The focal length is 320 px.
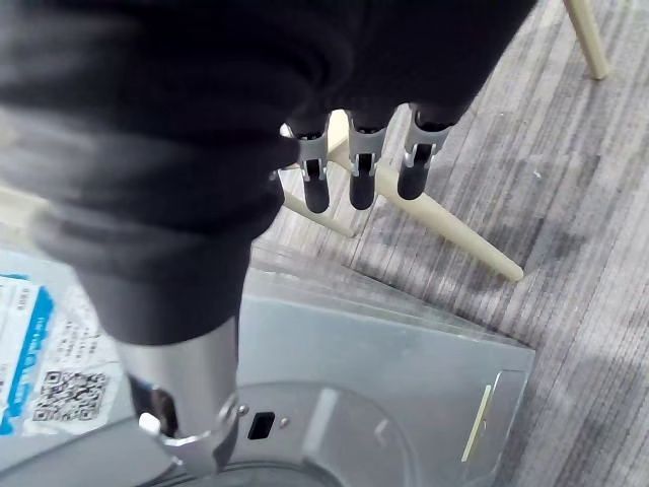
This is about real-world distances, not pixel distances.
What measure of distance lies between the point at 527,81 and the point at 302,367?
62.7cm

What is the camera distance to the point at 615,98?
1.443 feet

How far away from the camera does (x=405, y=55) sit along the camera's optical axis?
71 millimetres

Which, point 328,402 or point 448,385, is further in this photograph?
point 448,385

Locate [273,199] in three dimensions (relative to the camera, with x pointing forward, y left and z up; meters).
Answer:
(0.063, 0.007, 0.012)

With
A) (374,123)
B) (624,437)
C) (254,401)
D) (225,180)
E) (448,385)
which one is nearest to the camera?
(225,180)

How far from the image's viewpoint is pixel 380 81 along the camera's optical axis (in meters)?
0.078

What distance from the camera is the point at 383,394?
24.6 centimetres

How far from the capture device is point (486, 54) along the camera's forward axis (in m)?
0.075

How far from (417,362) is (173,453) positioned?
230 millimetres

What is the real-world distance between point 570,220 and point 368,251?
1.257 ft

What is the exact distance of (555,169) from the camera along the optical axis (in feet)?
1.578

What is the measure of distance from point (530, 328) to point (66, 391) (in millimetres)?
532

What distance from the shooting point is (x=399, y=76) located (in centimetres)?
7.7

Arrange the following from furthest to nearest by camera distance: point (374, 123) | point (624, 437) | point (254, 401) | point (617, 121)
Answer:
1. point (617, 121)
2. point (624, 437)
3. point (254, 401)
4. point (374, 123)

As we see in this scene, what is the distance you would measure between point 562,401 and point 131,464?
1.612 feet

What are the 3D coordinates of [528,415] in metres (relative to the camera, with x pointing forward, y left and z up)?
(0.437, -0.299, -0.213)

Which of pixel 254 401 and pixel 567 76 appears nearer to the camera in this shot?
pixel 254 401

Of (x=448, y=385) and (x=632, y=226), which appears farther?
(x=632, y=226)

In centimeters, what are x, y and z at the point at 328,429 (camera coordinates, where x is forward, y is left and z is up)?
(22.4, -1.3, -11.9)

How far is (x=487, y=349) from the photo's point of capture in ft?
1.086

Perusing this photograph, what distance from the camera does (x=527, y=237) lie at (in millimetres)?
492

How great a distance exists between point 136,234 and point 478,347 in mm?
343
